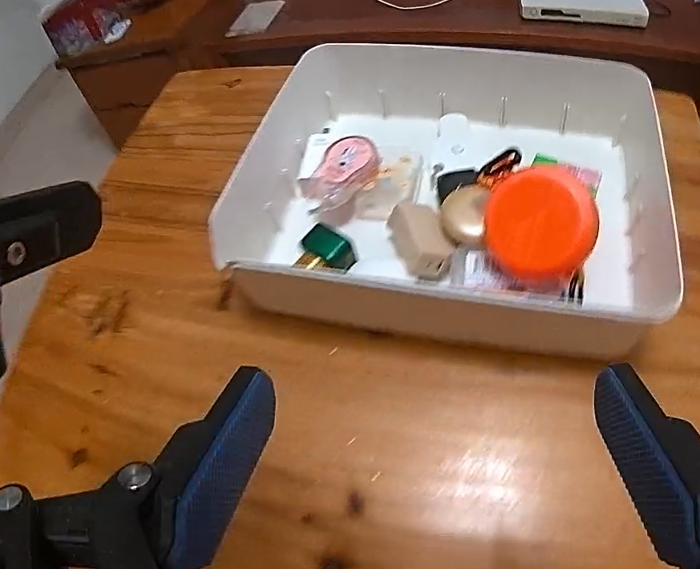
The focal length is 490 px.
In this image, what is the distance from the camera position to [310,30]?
3.594 feet

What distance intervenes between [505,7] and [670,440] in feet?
3.936

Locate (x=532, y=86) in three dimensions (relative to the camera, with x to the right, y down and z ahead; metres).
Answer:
(0.154, -0.170, 0.381)

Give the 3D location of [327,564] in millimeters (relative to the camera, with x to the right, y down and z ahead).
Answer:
(-21, 178, 280)

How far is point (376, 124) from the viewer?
1.507ft

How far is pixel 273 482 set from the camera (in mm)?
314

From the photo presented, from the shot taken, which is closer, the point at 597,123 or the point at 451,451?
the point at 451,451

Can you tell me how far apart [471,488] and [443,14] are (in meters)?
1.077

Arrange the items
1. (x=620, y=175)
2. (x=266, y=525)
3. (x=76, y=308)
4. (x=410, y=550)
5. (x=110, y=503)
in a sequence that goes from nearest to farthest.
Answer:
(x=110, y=503) → (x=410, y=550) → (x=266, y=525) → (x=620, y=175) → (x=76, y=308)

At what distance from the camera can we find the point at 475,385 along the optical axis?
0.319 meters

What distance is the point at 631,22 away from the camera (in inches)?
34.78

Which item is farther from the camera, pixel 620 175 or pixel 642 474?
pixel 620 175

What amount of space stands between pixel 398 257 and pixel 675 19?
110.8 centimetres

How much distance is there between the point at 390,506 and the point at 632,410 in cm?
23.7

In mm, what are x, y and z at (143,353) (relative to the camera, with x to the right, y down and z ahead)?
(-173, 59, 385)

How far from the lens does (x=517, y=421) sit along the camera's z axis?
301mm

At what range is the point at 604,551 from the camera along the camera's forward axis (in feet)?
0.802

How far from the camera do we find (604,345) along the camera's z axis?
0.912 ft

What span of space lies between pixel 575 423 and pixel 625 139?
255mm

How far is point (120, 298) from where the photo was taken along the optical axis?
0.419m

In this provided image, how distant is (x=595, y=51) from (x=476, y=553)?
107.7 centimetres

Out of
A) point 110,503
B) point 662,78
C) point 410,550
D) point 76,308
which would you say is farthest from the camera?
point 662,78

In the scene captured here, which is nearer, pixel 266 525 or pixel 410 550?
pixel 410 550
